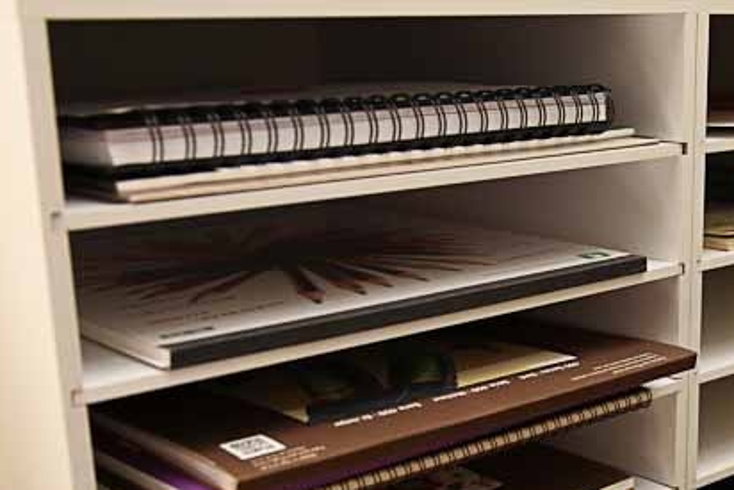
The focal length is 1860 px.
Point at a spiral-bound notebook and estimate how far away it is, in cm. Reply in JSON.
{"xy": [312, 132], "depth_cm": 102.6}
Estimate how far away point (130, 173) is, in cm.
97.0
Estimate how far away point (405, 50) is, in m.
1.351
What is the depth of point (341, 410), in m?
1.080
